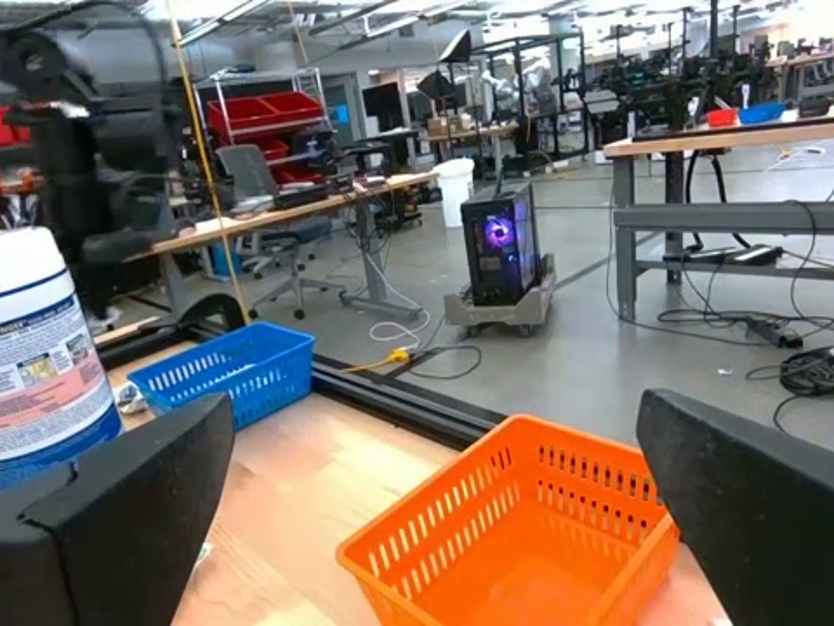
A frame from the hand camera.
Tell the distance of the fingers tips to the orange tray at x=529, y=539.
A) 26.1 cm
B) 46.4 cm
C) 14.7 cm
D) 8.2 cm
=> A)
What's the remaining forward stroke to the blue tray at x=266, y=374?
A) 65.6 cm
B) 37.1 cm
C) 116.1 cm
=> B)
Where's the blue tray at x=266, y=374 relative to the claw, left or right?
A) right
B) left
=> B)
